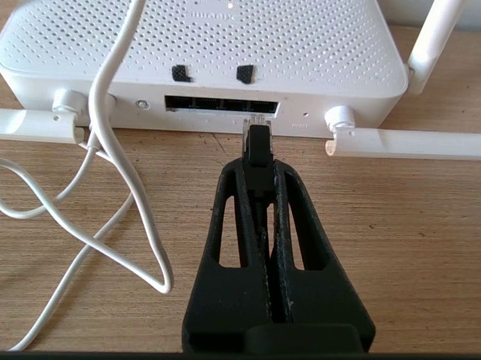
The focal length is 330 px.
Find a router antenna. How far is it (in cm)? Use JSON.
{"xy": [426, 49], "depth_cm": 17.6}
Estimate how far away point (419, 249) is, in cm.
15.4
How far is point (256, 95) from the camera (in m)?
0.15
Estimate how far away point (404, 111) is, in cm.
20.2
